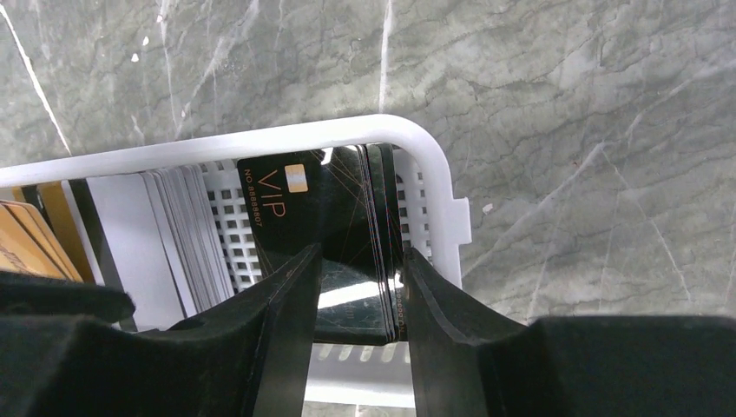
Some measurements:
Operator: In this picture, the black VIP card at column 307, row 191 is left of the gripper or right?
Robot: Left.
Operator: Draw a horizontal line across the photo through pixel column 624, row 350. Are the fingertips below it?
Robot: No.
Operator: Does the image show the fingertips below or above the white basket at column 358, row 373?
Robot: Above.
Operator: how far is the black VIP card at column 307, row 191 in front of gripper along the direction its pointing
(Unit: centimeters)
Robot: 1.8 centimeters.
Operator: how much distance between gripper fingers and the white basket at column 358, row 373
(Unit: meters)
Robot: 0.049 meters.
